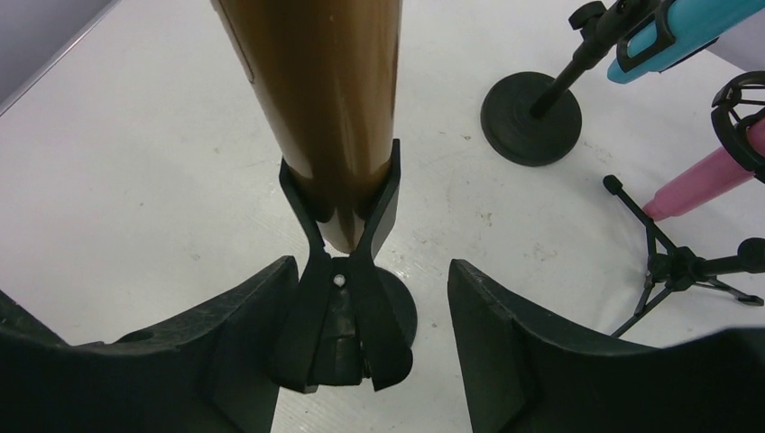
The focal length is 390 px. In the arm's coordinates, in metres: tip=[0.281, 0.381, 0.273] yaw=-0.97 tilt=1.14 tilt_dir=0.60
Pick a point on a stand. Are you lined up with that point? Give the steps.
Stand: at (678, 270)
Going straight down, the gripper lands at: (371, 263)
Gap right in the image ≈ 0.282 m
Gap up in the image ≈ 0.025 m
Image right, in the arm's axes = (cos(yaw), sin(yaw)) = (cos(-0.97), sin(-0.97)) = (0.565, -0.825)
Image up, in the arm's axes = (-sin(yaw), cos(yaw)) = (0.825, 0.565)
Move = gap right × image right + gap up × image up = 0.282 × (0.565, -0.825) + 0.025 × (0.825, 0.565) = (0.180, -0.219) m
New position = tip + move = (0.281, 0.381) + (0.180, -0.219) = (0.461, 0.162) m
Length of the move = √(0.180² + (-0.219)²) = 0.283 m
Lined up (within 0.02 m)? 0.283 ≥ 0.02, so no
